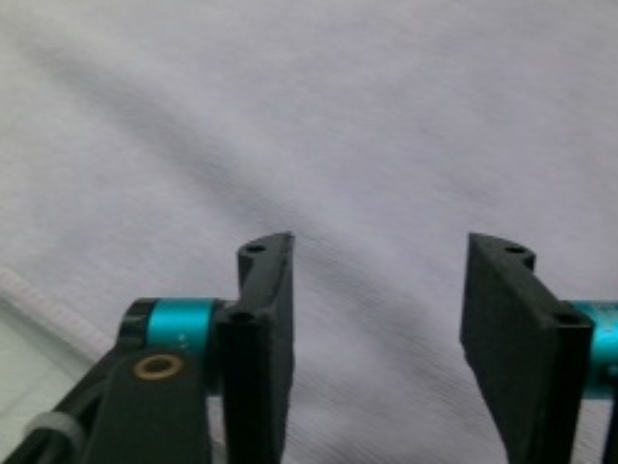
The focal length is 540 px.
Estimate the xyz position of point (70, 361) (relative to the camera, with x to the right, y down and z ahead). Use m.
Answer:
(-0.059, 0.032, 0.135)

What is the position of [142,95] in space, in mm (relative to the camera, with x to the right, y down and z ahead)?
(-59, -49, 196)

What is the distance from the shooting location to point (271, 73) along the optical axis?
0.683ft

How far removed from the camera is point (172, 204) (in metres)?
0.166

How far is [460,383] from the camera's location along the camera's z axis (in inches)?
5.28

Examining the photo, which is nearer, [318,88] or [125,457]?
[125,457]

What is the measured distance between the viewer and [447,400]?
0.131 metres

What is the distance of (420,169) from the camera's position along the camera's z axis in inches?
7.11

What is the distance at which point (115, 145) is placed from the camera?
0.181m

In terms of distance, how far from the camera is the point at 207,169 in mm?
176

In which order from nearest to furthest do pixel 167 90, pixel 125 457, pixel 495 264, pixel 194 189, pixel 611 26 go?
pixel 125 457, pixel 495 264, pixel 194 189, pixel 167 90, pixel 611 26

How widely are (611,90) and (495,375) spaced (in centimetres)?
17.5

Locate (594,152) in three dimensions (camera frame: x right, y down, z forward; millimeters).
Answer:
(102, -28, 190)

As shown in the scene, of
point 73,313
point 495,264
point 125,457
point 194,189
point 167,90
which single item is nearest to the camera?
point 125,457

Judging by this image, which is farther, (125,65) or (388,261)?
(125,65)

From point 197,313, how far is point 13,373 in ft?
0.260

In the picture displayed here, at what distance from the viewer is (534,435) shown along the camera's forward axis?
0.072 meters

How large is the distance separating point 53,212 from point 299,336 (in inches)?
3.29

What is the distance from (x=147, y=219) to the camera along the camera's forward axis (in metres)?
0.163

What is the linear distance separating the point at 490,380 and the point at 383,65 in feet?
0.510

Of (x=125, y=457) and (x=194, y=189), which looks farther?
(x=194, y=189)

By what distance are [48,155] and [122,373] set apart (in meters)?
0.133

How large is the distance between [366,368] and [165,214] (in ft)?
0.248
